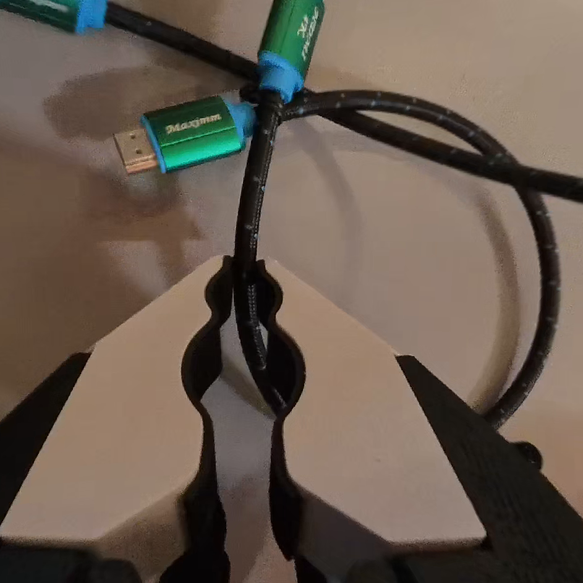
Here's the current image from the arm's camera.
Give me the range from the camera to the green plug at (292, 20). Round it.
I'd say 15 cm.
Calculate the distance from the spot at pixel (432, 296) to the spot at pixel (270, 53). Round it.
The distance is about 10 cm.
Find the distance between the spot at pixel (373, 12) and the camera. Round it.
That's 20 cm.
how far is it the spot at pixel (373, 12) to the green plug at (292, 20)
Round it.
Roughly 7 cm.
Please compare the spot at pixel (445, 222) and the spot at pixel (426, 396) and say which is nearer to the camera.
The closer one is the spot at pixel (426, 396).
